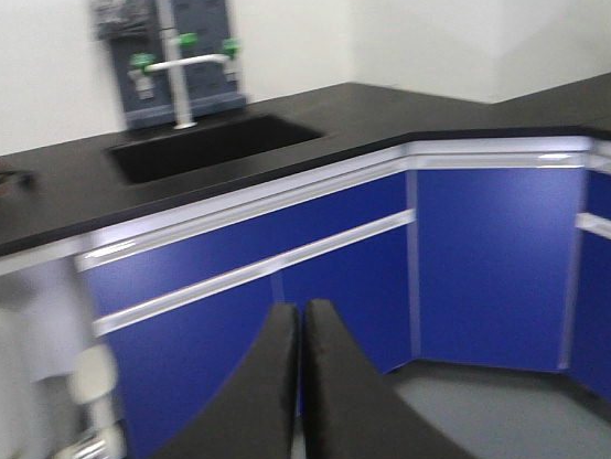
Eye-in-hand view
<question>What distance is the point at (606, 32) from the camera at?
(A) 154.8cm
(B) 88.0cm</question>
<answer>(A) 154.8cm</answer>
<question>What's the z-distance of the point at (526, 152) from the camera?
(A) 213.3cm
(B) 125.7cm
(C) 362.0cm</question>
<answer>(B) 125.7cm</answer>
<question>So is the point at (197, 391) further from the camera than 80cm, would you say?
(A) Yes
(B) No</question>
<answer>(A) Yes</answer>
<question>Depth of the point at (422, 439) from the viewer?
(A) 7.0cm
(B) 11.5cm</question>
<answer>(A) 7.0cm</answer>
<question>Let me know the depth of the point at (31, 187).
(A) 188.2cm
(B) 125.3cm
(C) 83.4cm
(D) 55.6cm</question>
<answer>(B) 125.3cm</answer>
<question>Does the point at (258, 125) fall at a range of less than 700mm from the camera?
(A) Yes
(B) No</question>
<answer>(B) No</answer>
